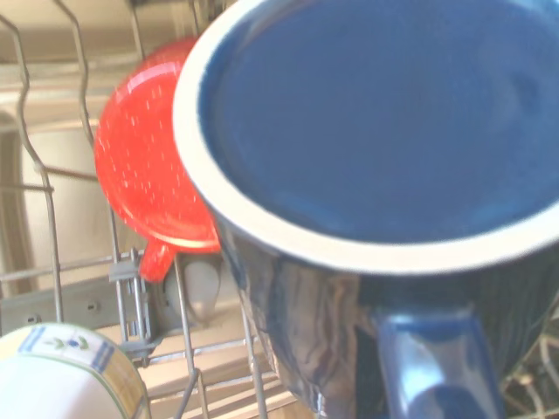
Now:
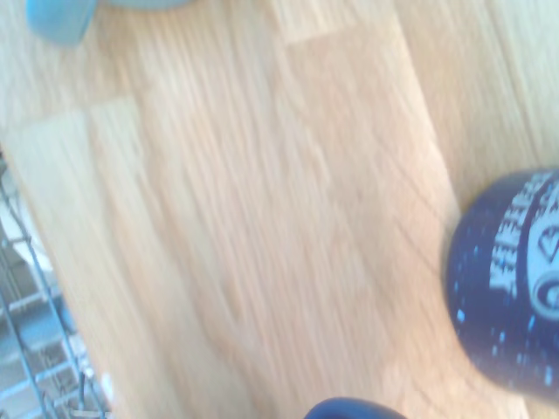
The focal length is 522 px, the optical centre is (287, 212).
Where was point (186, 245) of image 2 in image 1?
out of view
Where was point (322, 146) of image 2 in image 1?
out of view
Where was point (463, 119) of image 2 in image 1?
out of view
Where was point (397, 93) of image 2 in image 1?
out of view
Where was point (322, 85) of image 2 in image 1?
out of view
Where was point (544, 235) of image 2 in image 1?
out of view
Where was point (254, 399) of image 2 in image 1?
out of view
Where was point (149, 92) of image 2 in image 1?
out of view
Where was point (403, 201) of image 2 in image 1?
out of view
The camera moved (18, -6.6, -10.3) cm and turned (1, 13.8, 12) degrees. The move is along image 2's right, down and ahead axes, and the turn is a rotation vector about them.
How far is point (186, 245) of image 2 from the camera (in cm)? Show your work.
Match in image 1: out of view, so can't triangulate
Estimated depth ≈ 17.8 cm
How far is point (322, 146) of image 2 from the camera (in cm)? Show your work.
Match in image 1: out of view, so can't triangulate
Estimated depth ≈ 19.9 cm
